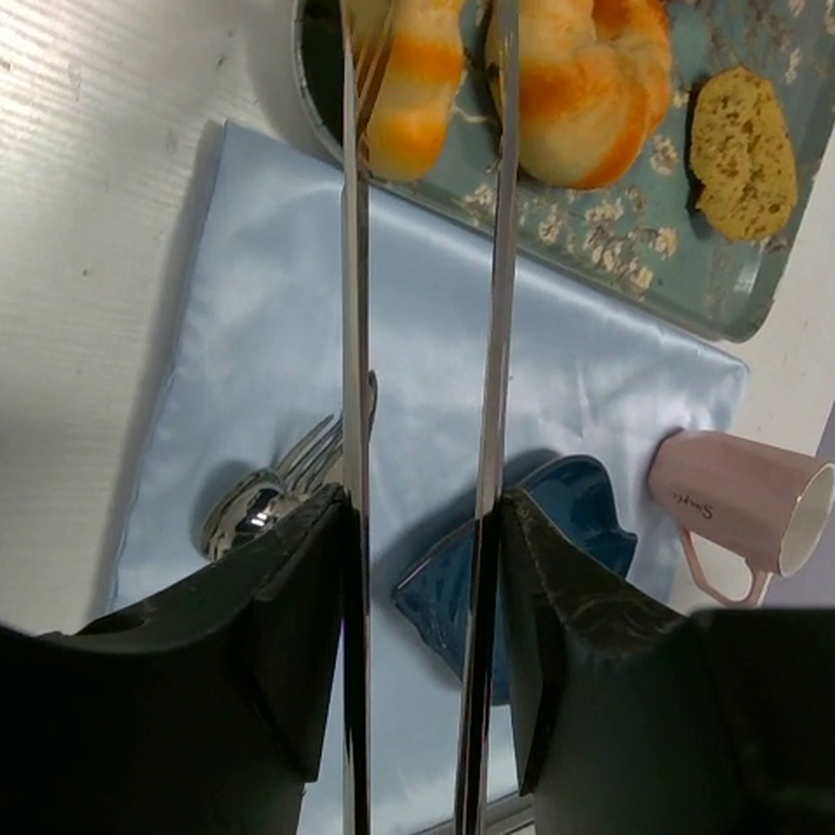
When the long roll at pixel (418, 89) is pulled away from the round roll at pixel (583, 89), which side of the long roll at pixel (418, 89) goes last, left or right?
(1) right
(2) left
1

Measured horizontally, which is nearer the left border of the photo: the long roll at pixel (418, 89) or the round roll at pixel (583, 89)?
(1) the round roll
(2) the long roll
2

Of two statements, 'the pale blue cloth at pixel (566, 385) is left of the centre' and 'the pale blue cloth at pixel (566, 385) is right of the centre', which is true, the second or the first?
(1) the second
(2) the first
1

